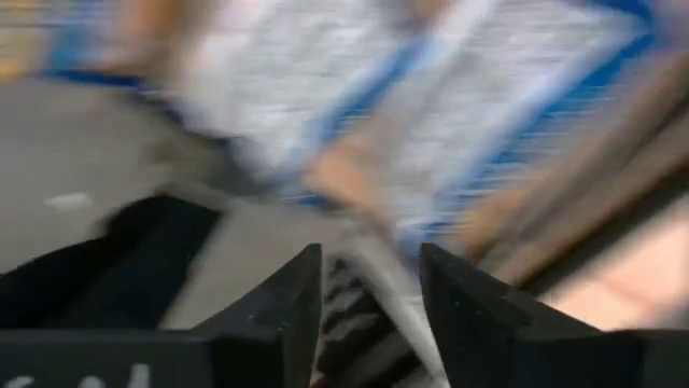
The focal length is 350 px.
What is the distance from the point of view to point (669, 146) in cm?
22.8

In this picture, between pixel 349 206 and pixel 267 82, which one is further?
pixel 349 206

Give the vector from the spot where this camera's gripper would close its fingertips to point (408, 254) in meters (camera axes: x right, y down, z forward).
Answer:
(0.045, 0.030, 0.180)

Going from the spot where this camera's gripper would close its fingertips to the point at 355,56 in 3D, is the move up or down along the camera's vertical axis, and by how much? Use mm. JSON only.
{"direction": "up", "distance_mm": 102}

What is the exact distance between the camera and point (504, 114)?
228mm

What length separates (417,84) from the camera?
21.7 centimetres

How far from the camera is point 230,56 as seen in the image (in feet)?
0.679

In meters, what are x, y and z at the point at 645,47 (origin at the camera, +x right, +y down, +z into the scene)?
(0.180, -0.088, 0.203)

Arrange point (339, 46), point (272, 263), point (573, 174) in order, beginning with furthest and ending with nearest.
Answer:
point (272, 263)
point (573, 174)
point (339, 46)

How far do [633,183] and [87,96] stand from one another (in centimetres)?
37.2

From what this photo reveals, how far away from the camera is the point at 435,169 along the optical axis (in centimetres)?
24.9

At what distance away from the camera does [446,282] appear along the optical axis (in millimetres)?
85

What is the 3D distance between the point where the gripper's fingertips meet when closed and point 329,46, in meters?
0.144

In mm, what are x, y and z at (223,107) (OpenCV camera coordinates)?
(-76, -57, 223)

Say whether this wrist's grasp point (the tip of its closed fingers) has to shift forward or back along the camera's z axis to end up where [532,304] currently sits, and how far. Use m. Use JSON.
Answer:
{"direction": "back", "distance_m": 0.042}

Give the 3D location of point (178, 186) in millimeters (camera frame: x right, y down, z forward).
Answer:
(-119, -7, 252)

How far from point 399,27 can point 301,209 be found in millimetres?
141

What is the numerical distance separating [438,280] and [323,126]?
0.530 ft

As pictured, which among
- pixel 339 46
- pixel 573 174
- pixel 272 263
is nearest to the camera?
pixel 339 46

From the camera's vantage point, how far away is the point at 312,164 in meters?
0.246

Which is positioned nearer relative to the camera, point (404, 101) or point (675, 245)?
point (404, 101)

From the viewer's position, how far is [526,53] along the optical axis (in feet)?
0.682

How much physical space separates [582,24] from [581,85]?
0.121 feet

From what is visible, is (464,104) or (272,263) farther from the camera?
(272,263)

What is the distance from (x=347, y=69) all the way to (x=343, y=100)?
19mm

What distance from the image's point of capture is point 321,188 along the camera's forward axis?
257mm

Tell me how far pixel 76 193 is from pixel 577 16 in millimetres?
352
